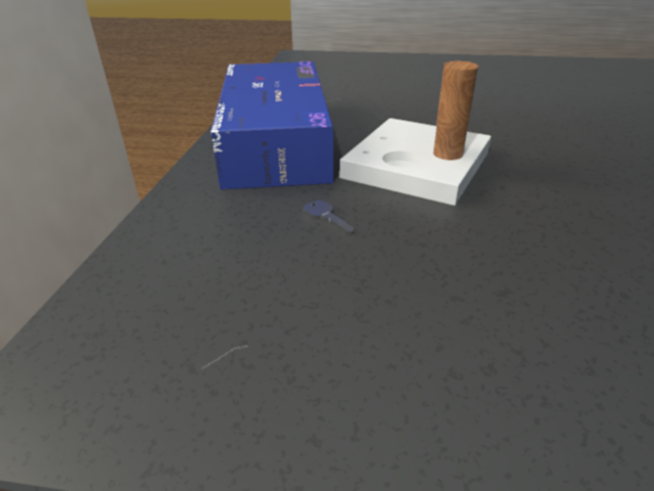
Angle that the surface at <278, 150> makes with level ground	90°
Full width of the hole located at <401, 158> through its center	29 mm
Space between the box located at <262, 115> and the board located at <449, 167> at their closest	7 mm
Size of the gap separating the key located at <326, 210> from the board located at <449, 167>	43 mm
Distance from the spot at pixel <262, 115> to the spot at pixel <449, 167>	145 mm
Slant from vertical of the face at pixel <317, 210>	88°
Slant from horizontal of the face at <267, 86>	0°
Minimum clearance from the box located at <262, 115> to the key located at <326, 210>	30 mm
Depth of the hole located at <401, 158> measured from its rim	8 mm
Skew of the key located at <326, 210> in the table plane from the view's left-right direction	52°
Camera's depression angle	35°
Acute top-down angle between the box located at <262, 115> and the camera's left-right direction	84°
